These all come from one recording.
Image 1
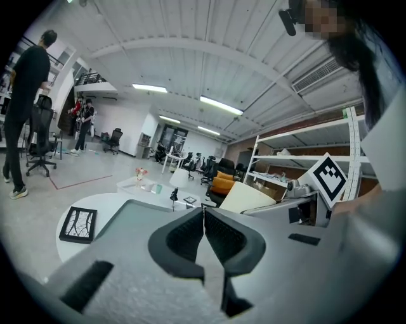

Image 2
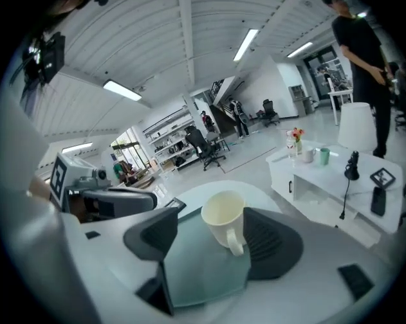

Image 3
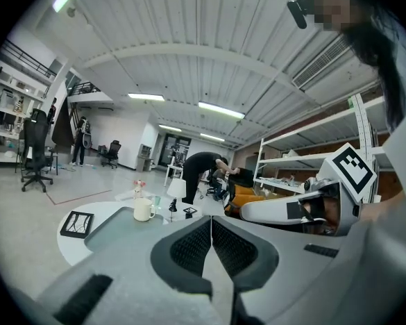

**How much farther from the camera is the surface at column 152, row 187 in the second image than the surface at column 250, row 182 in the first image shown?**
0.83 m

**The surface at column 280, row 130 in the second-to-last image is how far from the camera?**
2.49 m

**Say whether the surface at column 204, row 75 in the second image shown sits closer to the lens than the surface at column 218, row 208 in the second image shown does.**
nope

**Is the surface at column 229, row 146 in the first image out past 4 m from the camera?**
yep

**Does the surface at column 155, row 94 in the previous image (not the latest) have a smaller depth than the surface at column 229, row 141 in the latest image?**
yep

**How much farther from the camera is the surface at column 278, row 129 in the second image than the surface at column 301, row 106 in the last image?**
0.92 m

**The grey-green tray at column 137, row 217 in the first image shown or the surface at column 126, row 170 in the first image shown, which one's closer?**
the grey-green tray at column 137, row 217 in the first image shown

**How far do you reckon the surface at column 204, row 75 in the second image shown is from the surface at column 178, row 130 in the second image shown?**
2.35 m

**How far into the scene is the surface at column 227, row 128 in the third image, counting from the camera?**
4.38 m

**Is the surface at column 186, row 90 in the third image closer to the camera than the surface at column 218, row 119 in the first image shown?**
yep

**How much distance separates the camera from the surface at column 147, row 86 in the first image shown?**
2.09 m

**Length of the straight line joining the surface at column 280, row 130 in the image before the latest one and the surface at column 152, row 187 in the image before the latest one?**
4.81 m

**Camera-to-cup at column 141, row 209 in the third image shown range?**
0.43 m

